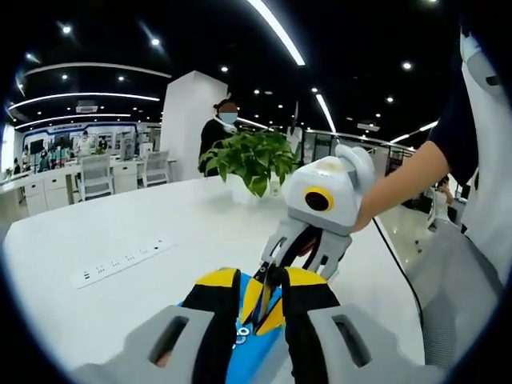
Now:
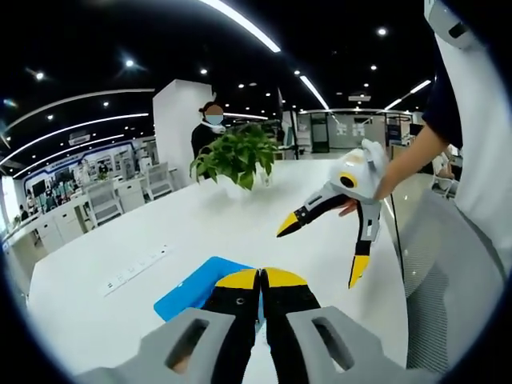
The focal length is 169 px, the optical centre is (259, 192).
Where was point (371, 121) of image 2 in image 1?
[374, 151]
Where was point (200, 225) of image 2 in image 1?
[202, 224]
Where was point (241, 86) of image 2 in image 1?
[256, 91]
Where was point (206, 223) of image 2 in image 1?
[208, 224]
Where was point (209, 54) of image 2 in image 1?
[234, 53]
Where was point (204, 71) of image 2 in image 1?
[225, 69]
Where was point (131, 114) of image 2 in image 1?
[143, 95]
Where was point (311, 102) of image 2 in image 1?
[320, 122]
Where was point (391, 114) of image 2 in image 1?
[395, 148]
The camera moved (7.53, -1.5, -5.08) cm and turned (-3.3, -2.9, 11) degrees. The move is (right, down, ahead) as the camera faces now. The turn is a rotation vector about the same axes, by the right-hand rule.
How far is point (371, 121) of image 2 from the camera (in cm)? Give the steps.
Match in image 1: (374, 151)
Lens distortion: too large to triangulate
Estimated depth ~ 447.6 cm
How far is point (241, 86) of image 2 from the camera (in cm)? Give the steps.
Match in image 1: (256, 91)
Lens distortion: too large to triangulate
Estimated depth ~ 374.5 cm
